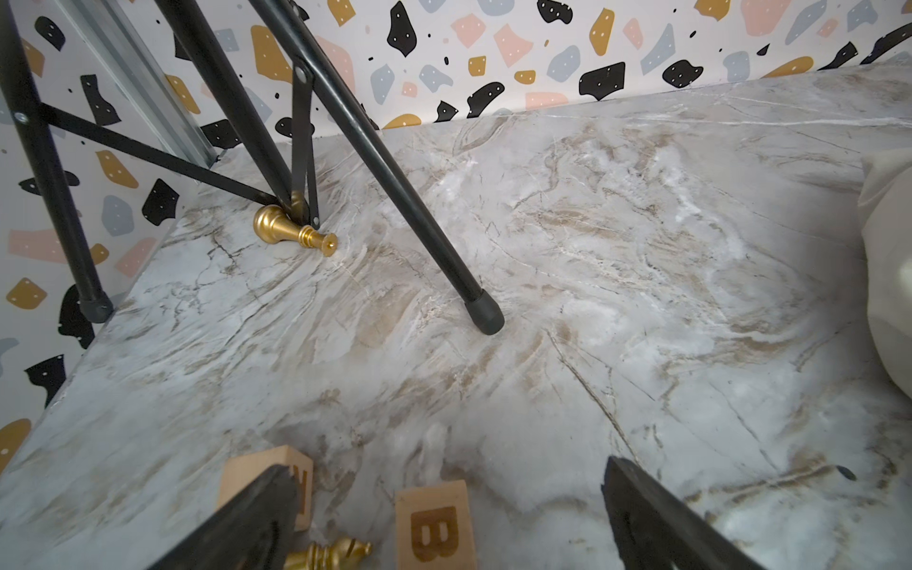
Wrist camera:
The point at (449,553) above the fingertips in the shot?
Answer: nope
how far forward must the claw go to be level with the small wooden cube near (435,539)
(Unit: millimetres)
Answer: 9 millimetres
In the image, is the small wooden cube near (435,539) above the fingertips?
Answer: nope
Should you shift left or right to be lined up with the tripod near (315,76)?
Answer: left
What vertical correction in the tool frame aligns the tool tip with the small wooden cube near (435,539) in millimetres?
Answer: down: 47 millimetres
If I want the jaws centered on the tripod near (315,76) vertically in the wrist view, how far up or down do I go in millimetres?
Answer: up: 105 millimetres
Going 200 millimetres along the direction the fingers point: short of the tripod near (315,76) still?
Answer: nope
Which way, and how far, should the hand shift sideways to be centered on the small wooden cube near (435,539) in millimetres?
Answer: left: 6 millimetres
